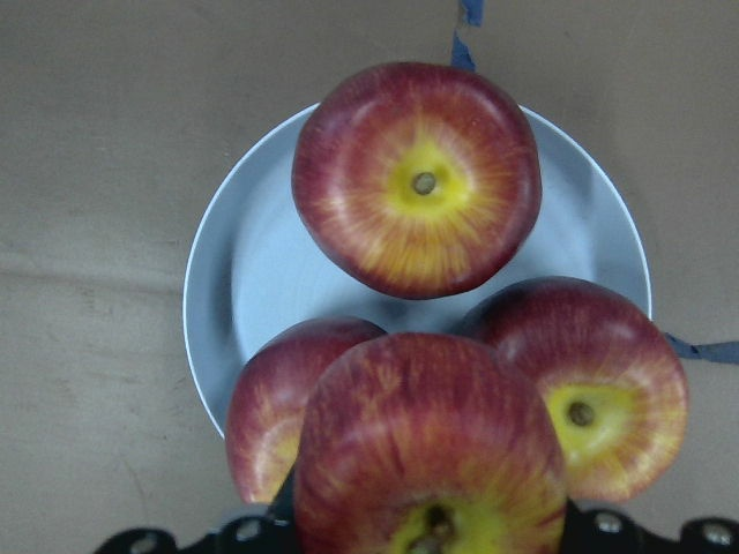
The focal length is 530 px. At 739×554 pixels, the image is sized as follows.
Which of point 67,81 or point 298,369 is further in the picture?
point 67,81

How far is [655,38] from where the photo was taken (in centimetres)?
20.5

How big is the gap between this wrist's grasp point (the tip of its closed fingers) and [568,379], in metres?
0.055

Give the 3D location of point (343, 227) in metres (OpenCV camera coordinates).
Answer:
(-0.009, -0.013, 0.153)

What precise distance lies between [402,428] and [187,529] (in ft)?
0.661

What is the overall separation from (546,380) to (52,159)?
21.9 centimetres

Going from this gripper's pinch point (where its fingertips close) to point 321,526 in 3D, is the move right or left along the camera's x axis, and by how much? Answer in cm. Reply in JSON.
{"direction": "left", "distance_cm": 2.2}

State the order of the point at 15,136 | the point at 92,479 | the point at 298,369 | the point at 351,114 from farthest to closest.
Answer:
the point at 92,479, the point at 15,136, the point at 298,369, the point at 351,114

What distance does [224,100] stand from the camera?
221mm

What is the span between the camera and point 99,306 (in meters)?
0.239

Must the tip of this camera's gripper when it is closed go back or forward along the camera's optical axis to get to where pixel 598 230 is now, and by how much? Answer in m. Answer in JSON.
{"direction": "forward", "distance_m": 0.047}

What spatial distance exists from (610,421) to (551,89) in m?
0.127

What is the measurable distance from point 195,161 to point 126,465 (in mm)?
147

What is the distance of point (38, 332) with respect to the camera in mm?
244

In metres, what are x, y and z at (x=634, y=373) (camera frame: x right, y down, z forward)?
(0.077, 0.030, 0.159)

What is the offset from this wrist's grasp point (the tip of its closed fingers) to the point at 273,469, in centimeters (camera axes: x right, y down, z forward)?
(-4.3, 0.1, 0.7)

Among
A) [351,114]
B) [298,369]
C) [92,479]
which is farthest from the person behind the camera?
[92,479]

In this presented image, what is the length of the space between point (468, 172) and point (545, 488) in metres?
0.084

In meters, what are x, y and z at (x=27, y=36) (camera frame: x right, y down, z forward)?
(-0.147, -0.100, 0.222)

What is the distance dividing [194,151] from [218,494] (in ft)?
0.516

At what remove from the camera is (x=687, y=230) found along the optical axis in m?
0.215

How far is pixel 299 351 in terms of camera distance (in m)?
0.180

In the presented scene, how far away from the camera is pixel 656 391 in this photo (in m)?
0.159

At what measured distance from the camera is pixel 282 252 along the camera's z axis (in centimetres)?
22.3

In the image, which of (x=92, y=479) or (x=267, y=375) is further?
(x=92, y=479)

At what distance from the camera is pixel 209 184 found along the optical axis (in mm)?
227

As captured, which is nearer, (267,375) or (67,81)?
(267,375)
